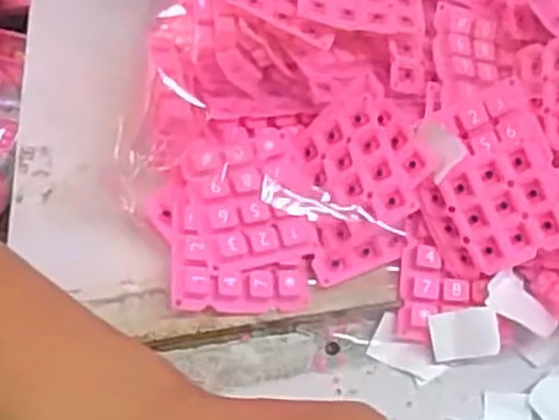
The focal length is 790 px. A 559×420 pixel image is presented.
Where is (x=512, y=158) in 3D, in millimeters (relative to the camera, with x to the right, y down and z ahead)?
(100, -22, 328)

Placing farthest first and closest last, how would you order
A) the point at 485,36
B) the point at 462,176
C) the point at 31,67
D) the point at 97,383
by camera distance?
the point at 31,67
the point at 485,36
the point at 462,176
the point at 97,383

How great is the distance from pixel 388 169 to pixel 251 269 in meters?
0.073

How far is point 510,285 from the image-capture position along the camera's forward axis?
1.141ft

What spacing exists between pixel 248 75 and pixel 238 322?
11.6 cm

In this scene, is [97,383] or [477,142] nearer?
[97,383]

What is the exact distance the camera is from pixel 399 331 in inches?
13.93

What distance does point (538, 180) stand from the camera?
326 mm

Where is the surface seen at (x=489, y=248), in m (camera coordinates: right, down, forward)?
(0.092, 0.017, 0.338)

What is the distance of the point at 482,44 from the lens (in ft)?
1.212

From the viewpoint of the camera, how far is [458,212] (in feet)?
1.120

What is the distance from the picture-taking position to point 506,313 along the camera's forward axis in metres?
0.332

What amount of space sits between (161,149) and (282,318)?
0.091 m

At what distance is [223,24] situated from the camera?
1.197ft

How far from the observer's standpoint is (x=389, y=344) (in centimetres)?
35.6

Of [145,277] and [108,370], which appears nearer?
[108,370]

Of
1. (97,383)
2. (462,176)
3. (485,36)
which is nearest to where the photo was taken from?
(97,383)

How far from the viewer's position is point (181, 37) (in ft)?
1.188

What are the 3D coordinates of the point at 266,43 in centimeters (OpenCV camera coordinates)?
(-0.6, -7.8, 36.8)

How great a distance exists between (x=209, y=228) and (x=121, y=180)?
2.01 inches

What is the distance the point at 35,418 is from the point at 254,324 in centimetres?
12.5

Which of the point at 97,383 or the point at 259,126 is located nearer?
the point at 97,383

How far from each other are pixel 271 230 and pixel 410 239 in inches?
2.51
